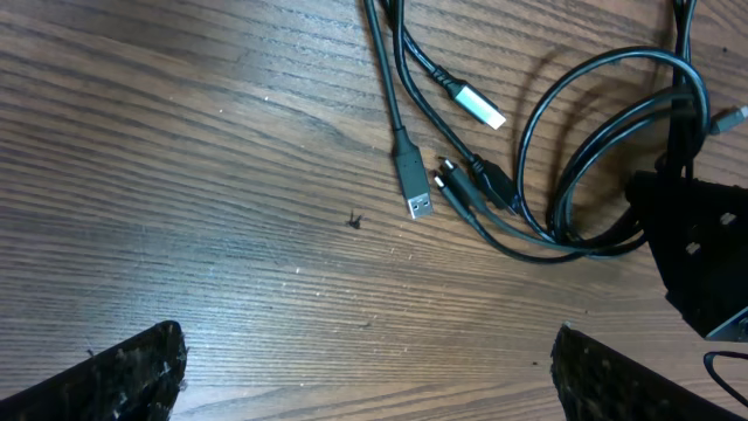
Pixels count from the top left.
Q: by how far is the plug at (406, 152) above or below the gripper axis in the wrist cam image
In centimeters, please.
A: up by 1.4
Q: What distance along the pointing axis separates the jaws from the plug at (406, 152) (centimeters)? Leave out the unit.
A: 11.3
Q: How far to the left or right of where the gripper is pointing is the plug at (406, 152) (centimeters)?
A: right by 1.6
